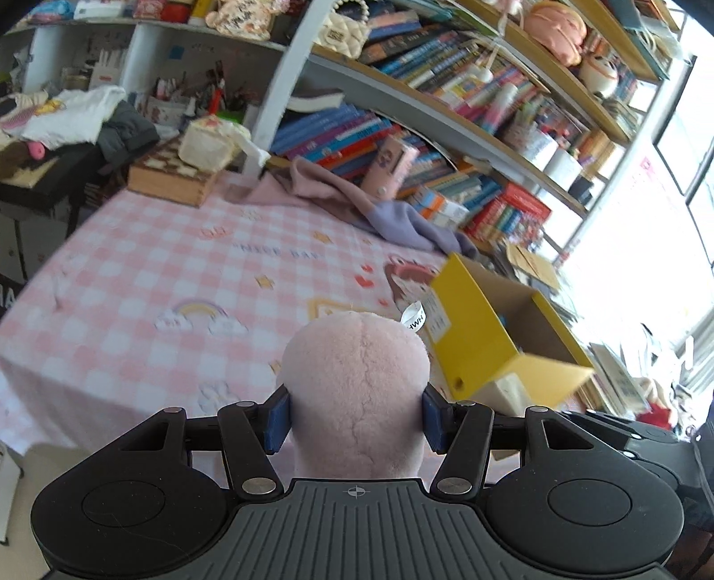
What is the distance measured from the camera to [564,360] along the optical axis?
0.51 metres

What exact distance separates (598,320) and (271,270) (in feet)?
4.93

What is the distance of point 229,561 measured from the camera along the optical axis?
39 millimetres

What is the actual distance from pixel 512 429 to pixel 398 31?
827 mm

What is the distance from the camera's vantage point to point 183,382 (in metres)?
0.28

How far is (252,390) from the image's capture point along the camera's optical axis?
0.31 m

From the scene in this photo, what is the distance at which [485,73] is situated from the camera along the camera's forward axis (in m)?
0.57

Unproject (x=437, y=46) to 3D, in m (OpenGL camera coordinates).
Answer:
(0.187, 0.629, -0.600)

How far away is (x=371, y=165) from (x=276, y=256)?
0.40 metres

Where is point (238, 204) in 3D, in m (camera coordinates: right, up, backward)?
(-0.224, 0.195, -0.570)

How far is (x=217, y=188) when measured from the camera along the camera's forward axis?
0.58 metres

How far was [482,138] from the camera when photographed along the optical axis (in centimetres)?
72.6

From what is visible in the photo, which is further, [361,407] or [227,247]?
[227,247]

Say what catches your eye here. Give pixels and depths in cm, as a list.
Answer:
- yellow box (473, 330): 43.1 cm
- pink plush pig (356, 393): 11.6 cm

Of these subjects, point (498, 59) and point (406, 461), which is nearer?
point (406, 461)

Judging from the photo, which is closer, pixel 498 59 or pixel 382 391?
pixel 382 391

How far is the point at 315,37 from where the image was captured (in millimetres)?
504

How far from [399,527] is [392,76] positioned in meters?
0.84
